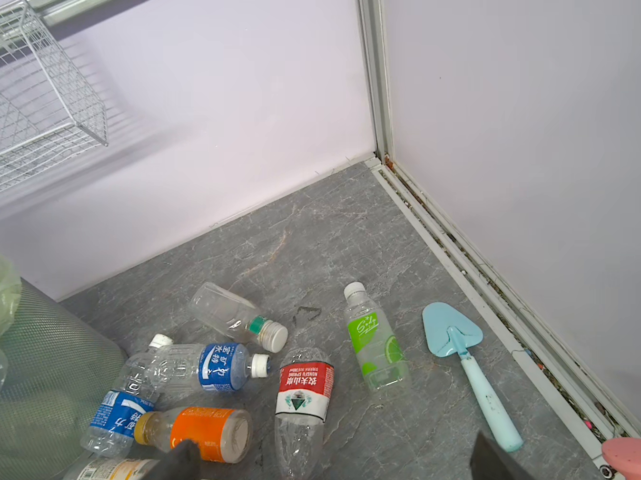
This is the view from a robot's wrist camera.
Which direction, right or left, do you sweep the green-label bottle @ [372, 345] to get it closer to the gripper, as the camera sees it?
(A) left (B) right
-> (A) left
To blur out the pale blue trowel @ [467, 369] for privacy, which half of the image should I blur, left or right?
(A) right (B) left
-> (A) right
From the wrist camera's view, which side of the green-label bottle @ [372, 345] faces away from the gripper: left or right?
(A) left (B) right
-> (B) right
Listing them right to left as the camera sees them, which should I name first, the pale blue trowel @ [467, 369] or the red-capped bottle @ [300, 409]?
(A) the pale blue trowel (B) the red-capped bottle
-> (A) the pale blue trowel
